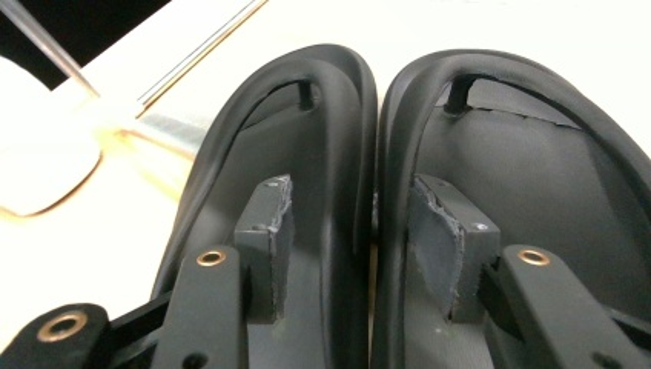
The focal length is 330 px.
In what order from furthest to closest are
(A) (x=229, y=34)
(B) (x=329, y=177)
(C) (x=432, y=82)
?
(A) (x=229, y=34)
(C) (x=432, y=82)
(B) (x=329, y=177)

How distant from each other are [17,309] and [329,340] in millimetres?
238

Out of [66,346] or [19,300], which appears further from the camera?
[19,300]

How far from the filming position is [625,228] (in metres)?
0.143

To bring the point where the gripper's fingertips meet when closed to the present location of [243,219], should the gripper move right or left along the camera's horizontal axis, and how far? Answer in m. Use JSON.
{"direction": "left", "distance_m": 0.028}

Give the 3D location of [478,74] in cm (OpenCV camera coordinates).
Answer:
(7.4, -5.3, 16.0)

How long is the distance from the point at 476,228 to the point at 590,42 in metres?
0.246

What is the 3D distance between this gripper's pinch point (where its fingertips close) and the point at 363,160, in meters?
0.019

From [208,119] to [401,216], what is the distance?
0.226 meters

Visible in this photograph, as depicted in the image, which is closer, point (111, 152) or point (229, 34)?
point (111, 152)

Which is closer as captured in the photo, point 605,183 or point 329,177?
point 329,177

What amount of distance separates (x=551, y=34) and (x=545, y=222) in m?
0.172

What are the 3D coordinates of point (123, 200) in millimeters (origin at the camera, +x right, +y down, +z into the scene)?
(-153, 13, 253)

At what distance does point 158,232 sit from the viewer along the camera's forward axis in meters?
0.226

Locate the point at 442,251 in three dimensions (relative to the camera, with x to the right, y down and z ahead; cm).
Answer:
(2.8, 1.6, 7.9)

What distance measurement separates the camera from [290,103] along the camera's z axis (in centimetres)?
20.5

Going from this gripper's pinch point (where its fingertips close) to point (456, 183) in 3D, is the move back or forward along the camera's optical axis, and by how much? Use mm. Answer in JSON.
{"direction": "forward", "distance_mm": 57}

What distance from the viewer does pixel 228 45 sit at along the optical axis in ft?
1.161

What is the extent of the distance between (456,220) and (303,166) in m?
0.114

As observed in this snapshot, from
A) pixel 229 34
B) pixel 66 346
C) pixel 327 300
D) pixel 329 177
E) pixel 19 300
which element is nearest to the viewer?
pixel 66 346

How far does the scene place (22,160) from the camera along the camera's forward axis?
0.238m

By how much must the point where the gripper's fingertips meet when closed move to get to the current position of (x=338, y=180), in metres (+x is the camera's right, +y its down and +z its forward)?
(-0.004, -0.008, 0.001)

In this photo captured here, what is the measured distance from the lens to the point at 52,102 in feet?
0.845

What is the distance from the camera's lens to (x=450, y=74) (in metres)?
0.149

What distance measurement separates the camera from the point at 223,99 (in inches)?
11.58

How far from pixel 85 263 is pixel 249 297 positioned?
0.214 meters

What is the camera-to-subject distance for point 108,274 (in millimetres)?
215
